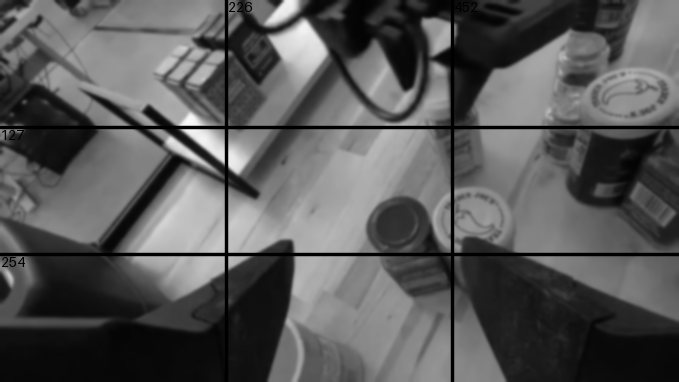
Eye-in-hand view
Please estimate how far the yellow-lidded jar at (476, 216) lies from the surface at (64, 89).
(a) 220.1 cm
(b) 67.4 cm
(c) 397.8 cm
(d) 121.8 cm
c
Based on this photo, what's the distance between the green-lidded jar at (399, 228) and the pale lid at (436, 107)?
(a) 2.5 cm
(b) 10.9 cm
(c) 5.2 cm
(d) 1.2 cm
b
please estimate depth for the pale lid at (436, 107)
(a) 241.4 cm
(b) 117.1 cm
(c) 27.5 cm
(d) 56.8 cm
c
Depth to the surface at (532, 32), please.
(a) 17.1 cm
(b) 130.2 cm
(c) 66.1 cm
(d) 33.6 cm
a
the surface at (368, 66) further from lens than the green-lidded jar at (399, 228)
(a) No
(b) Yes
b
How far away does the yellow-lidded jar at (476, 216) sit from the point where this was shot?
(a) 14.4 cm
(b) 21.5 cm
b
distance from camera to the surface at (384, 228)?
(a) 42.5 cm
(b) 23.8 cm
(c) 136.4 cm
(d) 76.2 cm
b
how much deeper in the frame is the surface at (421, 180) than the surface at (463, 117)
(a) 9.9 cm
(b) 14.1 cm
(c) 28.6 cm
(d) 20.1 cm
a
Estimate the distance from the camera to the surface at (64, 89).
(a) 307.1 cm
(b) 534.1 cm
a
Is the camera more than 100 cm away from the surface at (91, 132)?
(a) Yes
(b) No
a
